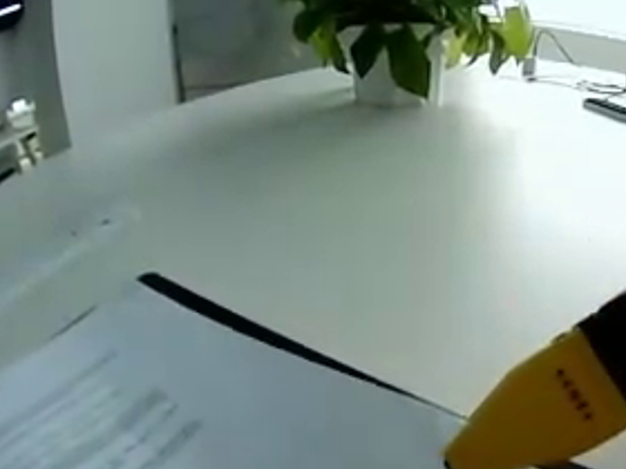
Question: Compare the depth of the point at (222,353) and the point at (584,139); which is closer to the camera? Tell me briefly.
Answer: The point at (222,353), I think.

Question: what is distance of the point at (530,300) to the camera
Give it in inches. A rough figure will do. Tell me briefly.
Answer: Depth: 9 inches.

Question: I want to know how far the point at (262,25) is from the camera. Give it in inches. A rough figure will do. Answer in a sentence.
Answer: Its depth is about 111 inches.

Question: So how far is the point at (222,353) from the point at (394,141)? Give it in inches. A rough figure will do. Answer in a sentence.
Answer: The distance is about 14 inches.

